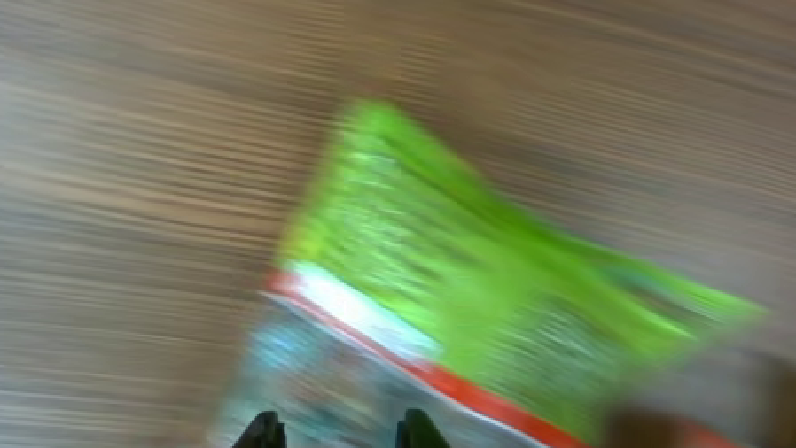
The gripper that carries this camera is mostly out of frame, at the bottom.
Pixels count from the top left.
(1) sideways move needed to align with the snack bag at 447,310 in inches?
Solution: right 1.5
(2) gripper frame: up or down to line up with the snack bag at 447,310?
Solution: down
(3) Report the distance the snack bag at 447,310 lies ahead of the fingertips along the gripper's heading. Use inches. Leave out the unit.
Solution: 4.2
